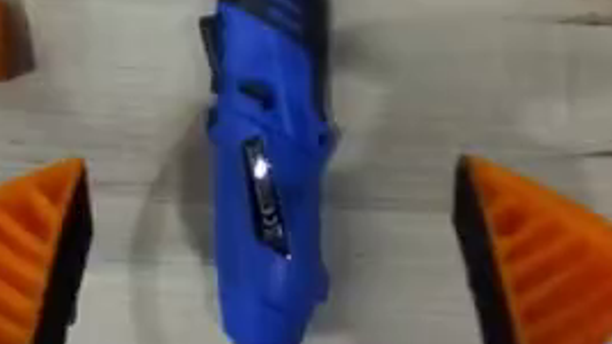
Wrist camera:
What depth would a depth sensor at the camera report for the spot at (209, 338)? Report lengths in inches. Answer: 15.6
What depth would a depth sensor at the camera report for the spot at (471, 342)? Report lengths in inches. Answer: 15.8
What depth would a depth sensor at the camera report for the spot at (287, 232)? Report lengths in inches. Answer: 13.8
